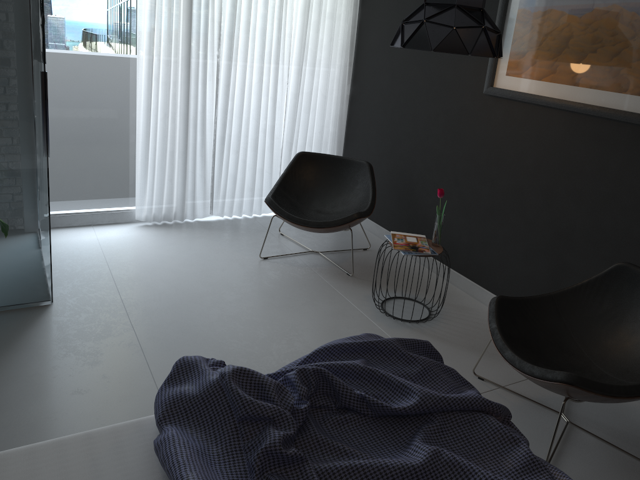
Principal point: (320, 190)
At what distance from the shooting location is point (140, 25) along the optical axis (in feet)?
12.9

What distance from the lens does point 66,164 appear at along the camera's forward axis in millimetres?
4093

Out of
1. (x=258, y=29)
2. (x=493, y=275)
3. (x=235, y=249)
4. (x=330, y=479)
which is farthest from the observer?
(x=258, y=29)

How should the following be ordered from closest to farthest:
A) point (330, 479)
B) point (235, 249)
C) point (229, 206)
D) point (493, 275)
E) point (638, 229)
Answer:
1. point (330, 479)
2. point (638, 229)
3. point (493, 275)
4. point (235, 249)
5. point (229, 206)

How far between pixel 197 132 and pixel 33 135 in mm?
1686

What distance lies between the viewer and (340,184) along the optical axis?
14.1ft

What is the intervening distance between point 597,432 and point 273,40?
3.46 metres

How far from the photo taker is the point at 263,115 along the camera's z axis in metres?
4.62

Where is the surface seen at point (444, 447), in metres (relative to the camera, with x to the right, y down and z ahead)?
(0.34, 0.70, 1.51)

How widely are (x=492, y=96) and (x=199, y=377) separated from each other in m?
2.63

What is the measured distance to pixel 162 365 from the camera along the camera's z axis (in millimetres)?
2645

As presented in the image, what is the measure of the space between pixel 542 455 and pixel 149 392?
171 cm

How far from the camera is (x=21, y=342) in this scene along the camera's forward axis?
2703mm

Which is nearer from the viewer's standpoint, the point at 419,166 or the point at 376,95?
the point at 419,166

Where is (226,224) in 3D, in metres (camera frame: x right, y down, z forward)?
(-0.77, 0.28, 4.57)

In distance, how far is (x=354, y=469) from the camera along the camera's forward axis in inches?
55.1

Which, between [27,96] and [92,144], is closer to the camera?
[27,96]

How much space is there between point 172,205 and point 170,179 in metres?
0.22

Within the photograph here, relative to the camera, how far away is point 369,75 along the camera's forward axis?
466 cm

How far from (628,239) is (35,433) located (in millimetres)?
2806

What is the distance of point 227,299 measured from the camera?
3337 mm

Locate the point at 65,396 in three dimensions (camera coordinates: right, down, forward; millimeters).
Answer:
(-1088, 882, 2364)

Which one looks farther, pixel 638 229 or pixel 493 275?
pixel 493 275
